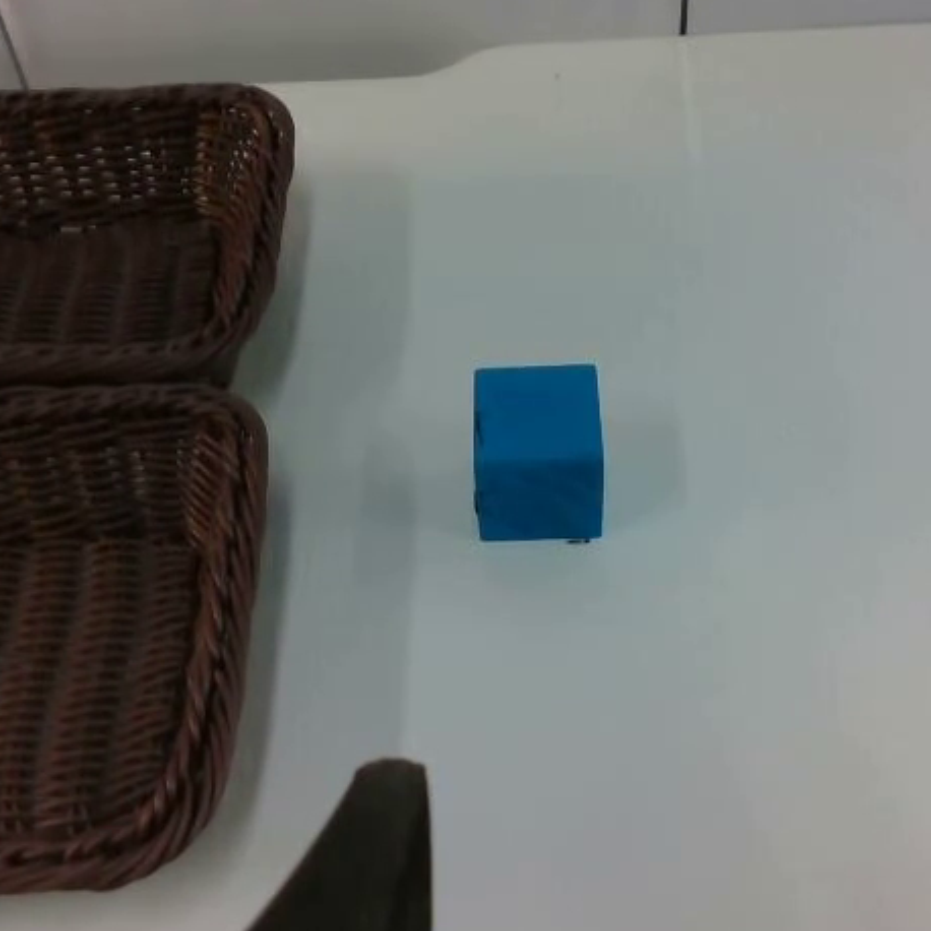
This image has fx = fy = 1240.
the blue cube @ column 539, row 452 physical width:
4.7cm
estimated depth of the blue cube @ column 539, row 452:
45.2cm
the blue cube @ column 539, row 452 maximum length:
6.7cm
